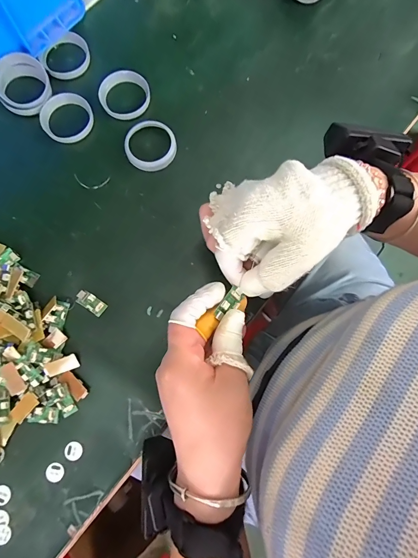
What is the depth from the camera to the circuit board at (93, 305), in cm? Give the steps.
Edges: (77, 293), (104, 311)
Real size parallel to the image plane ≈ 3.4 cm
Apparent size = √((104 − 77)² + (311 − 293)²) = 32 px
Focal length ≈ 320 px
Distance from the camera = focal length × real size / apparent size = 320 × 3.4 / 32 = 34.0 cm
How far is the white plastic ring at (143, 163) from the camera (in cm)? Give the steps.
Edges: (123, 146), (177, 146)
Real size parallel to the image plane ≈ 6.1 cm
Apparent size = 177 − 123 = 54 px
Distance from the camera = focal length × real size / apparent size = 320 × 6.1 / 54 = 36.1 cm
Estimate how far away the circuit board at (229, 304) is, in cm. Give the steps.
Edges: (240, 292), (216, 319)
Real size parallel to the image plane ≈ 3.0 cm
Apparent size = √((240 − 216)² + (319 − 292)²) = 36 px
Distance from the camera = focal length × real size / apparent size = 320 × 3.0 / 36 = 26.7 cm
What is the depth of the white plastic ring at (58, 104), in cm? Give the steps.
Edges: (39, 118), (93, 118)
Real size parallel to the image plane ≈ 6.4 cm
Apparent size = 93 − 39 = 54 px
Distance from the camera = focal length × real size / apparent size = 320 × 6.4 / 54 = 37.9 cm
